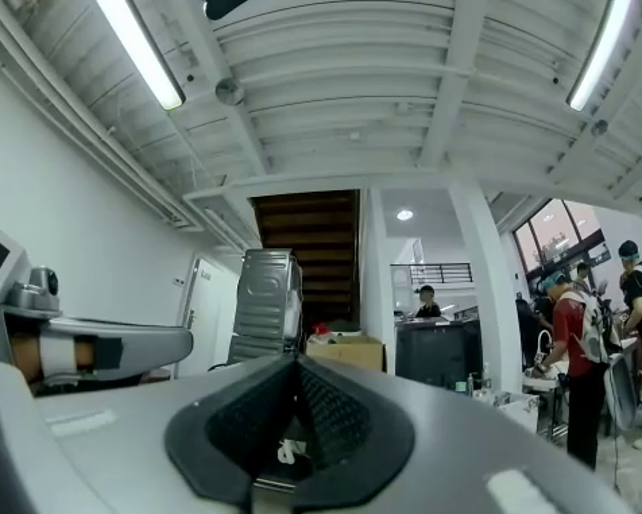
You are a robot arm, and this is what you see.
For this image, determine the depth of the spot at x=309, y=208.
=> 2.42 metres
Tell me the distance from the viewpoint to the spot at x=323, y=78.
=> 1.23 metres
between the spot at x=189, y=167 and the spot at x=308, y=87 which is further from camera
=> the spot at x=189, y=167
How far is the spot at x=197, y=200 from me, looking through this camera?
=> 2.24 metres
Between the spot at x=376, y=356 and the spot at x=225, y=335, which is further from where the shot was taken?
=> the spot at x=225, y=335
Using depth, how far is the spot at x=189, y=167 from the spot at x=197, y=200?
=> 0.43 metres
